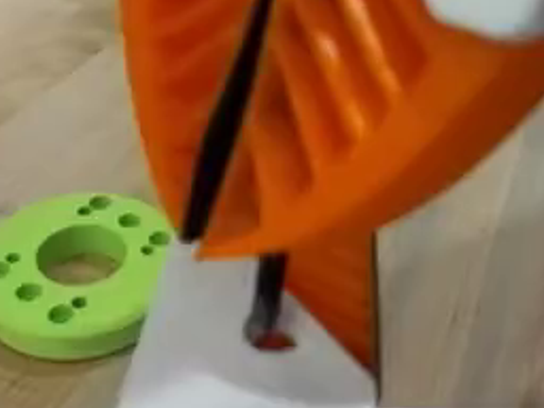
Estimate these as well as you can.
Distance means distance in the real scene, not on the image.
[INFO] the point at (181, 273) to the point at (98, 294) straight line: 25 centimeters
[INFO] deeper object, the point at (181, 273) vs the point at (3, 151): The point at (3, 151)
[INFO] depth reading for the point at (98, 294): 35 centimeters
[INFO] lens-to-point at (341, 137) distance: 8 centimeters
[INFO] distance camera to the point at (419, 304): 38 centimeters
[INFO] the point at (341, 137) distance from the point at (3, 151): 39 centimeters
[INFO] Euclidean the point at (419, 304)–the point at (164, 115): 29 centimeters
